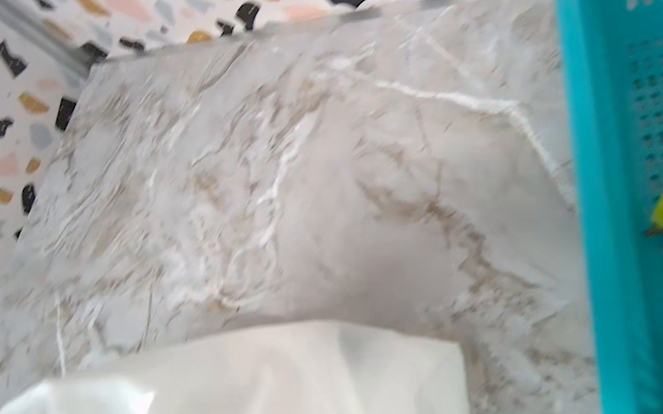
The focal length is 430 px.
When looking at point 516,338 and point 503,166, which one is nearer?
point 516,338

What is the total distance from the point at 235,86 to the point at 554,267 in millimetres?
425

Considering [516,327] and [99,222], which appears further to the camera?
[99,222]

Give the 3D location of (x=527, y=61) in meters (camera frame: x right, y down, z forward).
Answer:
(0.166, -0.113, 0.363)

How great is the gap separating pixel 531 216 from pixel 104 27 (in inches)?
27.30

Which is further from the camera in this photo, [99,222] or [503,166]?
[99,222]

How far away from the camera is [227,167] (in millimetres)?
512

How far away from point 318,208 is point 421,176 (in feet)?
0.341

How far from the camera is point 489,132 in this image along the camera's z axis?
35.4 cm

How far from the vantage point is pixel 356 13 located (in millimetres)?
522

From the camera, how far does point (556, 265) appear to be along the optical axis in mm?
281

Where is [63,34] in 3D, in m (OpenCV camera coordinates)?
(-0.416, -0.248, 0.784)

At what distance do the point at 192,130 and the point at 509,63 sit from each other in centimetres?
38.1

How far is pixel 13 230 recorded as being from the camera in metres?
0.757

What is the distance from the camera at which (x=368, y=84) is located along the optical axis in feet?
1.476

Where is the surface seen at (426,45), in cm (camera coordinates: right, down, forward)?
(9.4, -14.3, 43.0)

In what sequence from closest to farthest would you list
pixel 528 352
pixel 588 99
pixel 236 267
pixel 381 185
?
pixel 588 99 → pixel 528 352 → pixel 381 185 → pixel 236 267

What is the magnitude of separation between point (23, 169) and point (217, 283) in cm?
50.8

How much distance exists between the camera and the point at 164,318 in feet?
1.530

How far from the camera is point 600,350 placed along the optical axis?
16.1 centimetres

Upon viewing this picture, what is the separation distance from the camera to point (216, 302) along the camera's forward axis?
438 millimetres

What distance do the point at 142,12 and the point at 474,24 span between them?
1.566 ft

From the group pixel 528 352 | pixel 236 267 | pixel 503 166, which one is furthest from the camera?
pixel 236 267
